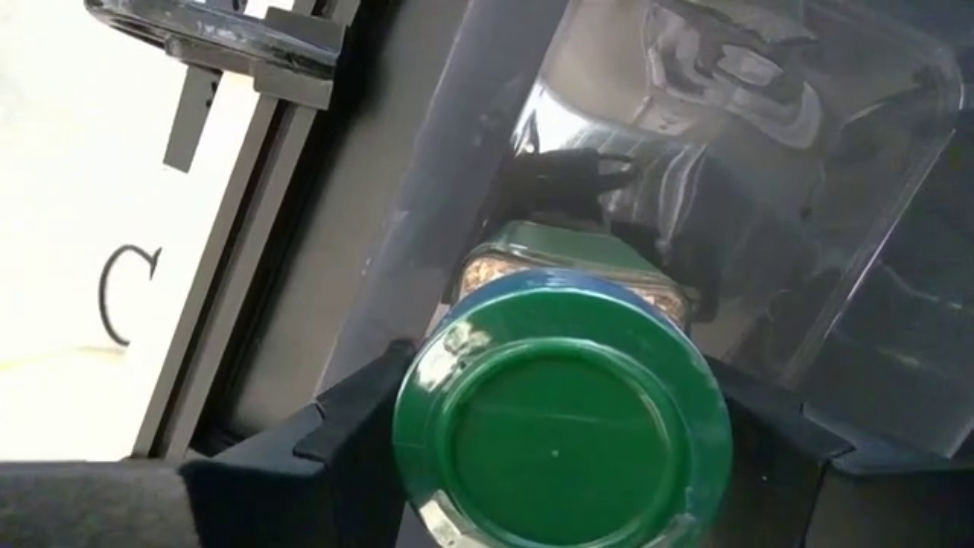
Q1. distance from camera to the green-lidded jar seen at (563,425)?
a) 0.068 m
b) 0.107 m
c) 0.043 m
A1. a) 0.068 m

